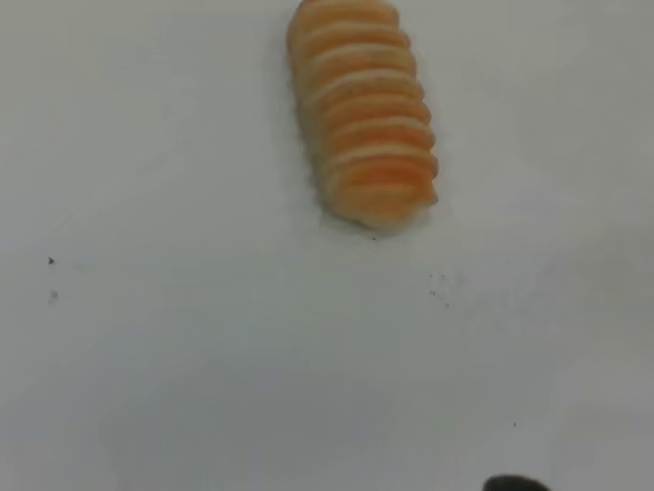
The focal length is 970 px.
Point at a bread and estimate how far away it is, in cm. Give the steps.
Location: (365, 115)
Opposite edges: (302, 122), (422, 90)
Size in pixels = sqrt((422 - 302)**2 + (122 - 90)**2) = 124 px
Real size ~ 6.2 cm
Distance from the camera = focal length * real size / size in pixels = 970 * 6.2 / 124 = 48.5 cm
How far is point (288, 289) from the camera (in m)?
0.49
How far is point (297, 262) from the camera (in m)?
0.49
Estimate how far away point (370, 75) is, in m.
0.47
